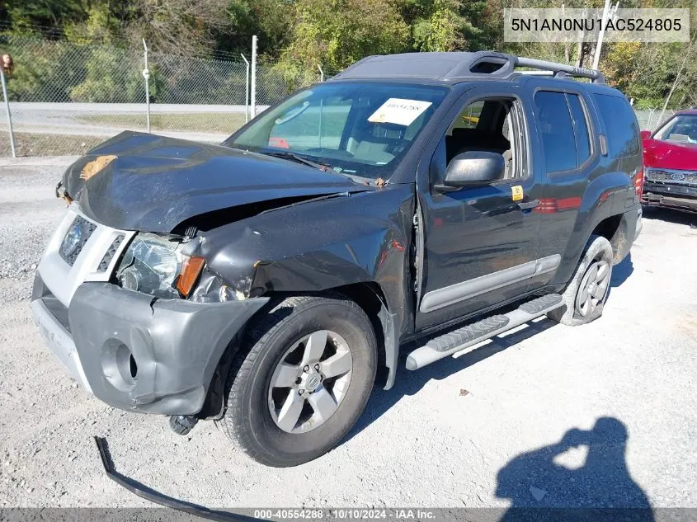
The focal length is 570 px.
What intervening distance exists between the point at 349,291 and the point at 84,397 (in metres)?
1.72

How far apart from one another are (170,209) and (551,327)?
3.77 metres

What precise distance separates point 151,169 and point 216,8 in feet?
88.4

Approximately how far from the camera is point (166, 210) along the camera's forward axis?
240 cm

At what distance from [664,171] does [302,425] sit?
869cm

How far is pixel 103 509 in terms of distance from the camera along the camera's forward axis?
2.56 meters

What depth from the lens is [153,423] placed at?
319 cm

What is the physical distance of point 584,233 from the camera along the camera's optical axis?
180 inches

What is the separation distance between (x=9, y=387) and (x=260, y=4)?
32.9 metres

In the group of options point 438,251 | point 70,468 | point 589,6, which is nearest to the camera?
point 70,468

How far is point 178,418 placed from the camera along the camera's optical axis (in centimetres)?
268

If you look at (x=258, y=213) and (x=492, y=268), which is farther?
(x=492, y=268)

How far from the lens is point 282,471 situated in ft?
9.56

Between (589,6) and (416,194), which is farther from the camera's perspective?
(589,6)

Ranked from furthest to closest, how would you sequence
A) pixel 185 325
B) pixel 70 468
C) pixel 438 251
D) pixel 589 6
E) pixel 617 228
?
pixel 589 6 → pixel 617 228 → pixel 438 251 → pixel 70 468 → pixel 185 325

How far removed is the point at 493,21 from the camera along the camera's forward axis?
3553 cm

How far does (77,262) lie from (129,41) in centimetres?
2637

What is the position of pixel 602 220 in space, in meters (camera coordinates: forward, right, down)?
(4.92, 2.20, -0.35)

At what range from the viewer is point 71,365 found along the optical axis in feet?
8.64

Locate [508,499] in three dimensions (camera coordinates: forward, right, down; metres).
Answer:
(2.86, 0.81, 1.20)

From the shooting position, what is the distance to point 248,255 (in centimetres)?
238

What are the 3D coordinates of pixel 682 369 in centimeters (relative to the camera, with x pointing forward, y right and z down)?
(439, 259, 84)

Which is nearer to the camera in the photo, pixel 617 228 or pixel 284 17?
pixel 617 228
